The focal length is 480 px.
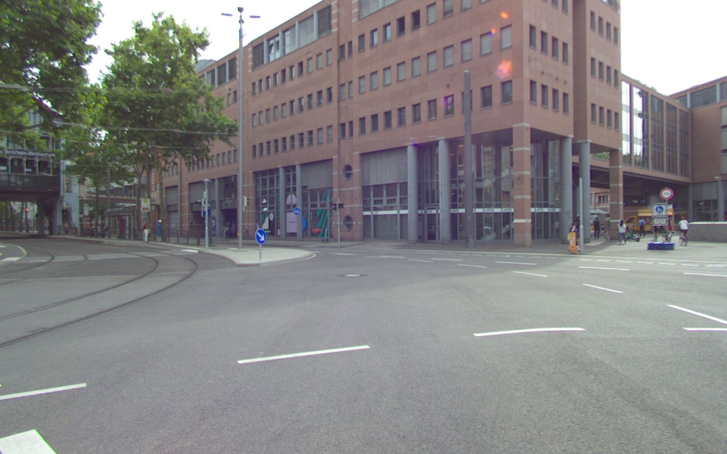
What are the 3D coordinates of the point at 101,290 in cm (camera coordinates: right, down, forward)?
(-648, 153, 1186)

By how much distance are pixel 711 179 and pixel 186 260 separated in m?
71.7

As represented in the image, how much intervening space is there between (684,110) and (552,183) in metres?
49.8

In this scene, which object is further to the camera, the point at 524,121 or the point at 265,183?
the point at 265,183

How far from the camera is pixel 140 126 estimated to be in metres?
39.4

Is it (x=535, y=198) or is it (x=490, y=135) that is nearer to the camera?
(x=490, y=135)

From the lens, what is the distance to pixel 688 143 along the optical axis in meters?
69.6

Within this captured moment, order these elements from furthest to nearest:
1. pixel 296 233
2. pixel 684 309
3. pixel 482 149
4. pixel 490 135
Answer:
pixel 296 233 > pixel 482 149 > pixel 490 135 > pixel 684 309

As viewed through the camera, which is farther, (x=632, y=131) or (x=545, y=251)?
(x=632, y=131)

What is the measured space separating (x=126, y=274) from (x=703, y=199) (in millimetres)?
76699

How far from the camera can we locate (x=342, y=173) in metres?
39.6

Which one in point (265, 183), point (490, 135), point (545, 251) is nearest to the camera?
point (545, 251)

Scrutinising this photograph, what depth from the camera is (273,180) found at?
2046 inches

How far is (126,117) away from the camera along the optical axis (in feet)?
120

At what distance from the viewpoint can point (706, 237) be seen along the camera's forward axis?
3667 centimetres

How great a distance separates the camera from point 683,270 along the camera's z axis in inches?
616

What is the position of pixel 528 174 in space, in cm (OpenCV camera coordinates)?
(943, -293, 2780)

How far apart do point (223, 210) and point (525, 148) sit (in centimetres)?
3775

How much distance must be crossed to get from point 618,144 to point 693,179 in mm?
43031

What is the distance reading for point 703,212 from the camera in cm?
6892

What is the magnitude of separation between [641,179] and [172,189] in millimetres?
60419

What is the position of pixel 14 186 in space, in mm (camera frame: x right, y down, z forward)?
(-39665, -4454, 54171)

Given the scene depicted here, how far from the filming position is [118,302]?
9930mm
